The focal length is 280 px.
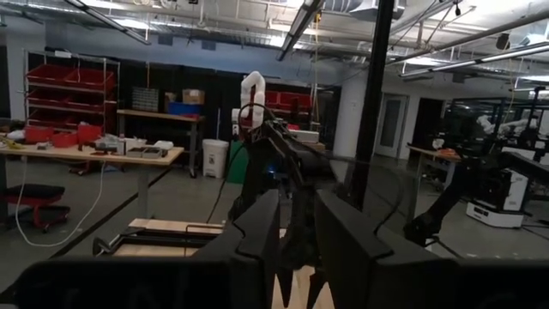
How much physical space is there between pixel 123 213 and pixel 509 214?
494.4 centimetres

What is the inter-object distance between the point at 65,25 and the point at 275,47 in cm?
384.6

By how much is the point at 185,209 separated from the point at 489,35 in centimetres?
470.3

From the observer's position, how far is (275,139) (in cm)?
61.3

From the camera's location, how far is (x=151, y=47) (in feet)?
17.035

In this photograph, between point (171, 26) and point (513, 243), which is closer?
point (513, 243)

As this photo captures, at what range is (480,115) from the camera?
5.081m

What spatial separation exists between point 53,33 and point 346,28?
204.74 inches

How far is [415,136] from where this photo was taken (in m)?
5.441

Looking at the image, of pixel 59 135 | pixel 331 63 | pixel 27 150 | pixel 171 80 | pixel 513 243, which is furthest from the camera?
pixel 331 63

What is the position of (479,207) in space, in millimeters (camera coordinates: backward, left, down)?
(-3898, -2889, 712)

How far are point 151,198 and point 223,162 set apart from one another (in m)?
1.379

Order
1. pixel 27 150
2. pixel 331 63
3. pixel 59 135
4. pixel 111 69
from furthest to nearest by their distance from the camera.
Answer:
pixel 331 63 > pixel 111 69 > pixel 59 135 > pixel 27 150

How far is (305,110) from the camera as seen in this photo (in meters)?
4.197

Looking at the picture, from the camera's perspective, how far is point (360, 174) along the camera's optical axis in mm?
866

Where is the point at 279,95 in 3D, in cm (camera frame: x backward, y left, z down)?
(-450.3, -4.8, -99.3)

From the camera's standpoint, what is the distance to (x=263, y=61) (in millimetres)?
5425

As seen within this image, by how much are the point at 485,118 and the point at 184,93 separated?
17.457ft

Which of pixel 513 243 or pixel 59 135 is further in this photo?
pixel 513 243

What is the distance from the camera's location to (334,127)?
5623 millimetres

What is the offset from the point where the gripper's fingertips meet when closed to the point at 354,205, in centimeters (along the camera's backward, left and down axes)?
(-78.3, -24.2, 13.7)

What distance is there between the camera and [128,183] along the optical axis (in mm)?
3928

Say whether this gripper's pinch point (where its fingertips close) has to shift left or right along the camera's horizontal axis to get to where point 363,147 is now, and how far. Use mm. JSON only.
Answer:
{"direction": "right", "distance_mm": 252}

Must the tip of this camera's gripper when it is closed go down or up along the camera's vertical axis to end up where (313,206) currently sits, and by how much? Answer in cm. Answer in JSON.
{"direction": "down", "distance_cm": 6.6}

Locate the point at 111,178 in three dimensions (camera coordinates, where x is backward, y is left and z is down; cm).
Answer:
(-405.0, 241.3, 30.9)

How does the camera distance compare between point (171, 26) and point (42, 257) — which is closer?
point (42, 257)

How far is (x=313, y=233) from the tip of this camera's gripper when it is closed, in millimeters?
382
